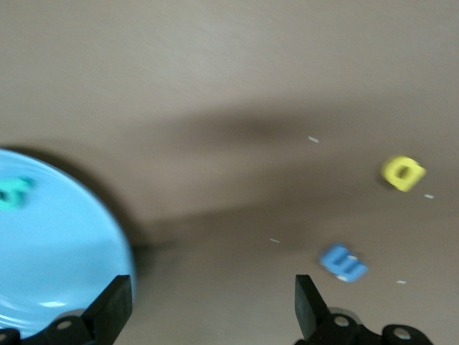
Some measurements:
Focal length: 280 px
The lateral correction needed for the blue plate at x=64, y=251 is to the left.
